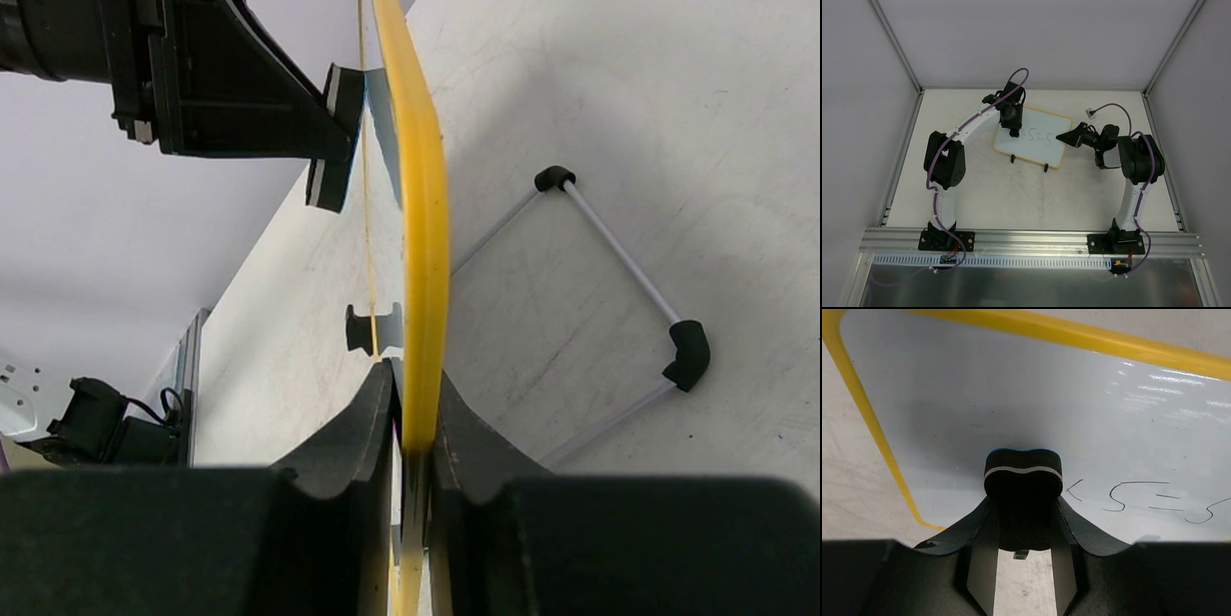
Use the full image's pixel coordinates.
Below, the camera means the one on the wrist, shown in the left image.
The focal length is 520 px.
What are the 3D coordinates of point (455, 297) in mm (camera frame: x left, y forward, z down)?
(-28, 314, -6)

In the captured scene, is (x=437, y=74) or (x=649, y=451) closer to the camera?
(x=649, y=451)

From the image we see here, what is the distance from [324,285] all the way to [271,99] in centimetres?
26.6

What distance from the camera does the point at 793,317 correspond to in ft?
0.538

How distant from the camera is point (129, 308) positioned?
0.835 m

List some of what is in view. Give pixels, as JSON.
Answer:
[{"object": "wire stand", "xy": [626, 260]}]

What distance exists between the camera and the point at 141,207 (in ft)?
2.519

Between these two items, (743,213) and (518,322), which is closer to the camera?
(743,213)

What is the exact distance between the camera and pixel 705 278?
193 mm

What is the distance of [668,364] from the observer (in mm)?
190

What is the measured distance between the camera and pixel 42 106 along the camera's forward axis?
26.60 inches

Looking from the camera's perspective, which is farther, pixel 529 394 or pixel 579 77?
pixel 579 77

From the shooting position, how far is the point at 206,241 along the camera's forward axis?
2.683 feet

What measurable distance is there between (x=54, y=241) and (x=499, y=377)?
2.500ft

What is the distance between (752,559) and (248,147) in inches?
10.00

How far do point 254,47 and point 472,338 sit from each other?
0.175m

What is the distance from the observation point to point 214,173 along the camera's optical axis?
0.774 metres

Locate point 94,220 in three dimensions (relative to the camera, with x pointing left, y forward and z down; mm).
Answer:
(457, 757, -128)
